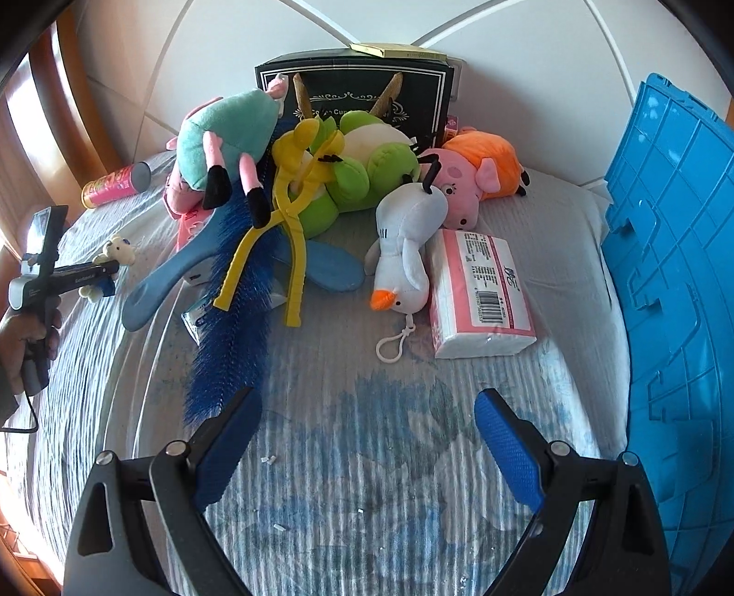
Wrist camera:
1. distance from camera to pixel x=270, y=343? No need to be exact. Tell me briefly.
That's 26 centimetres.
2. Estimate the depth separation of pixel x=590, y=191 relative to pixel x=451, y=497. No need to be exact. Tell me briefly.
About 25 centimetres.
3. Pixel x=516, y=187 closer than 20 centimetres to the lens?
No.
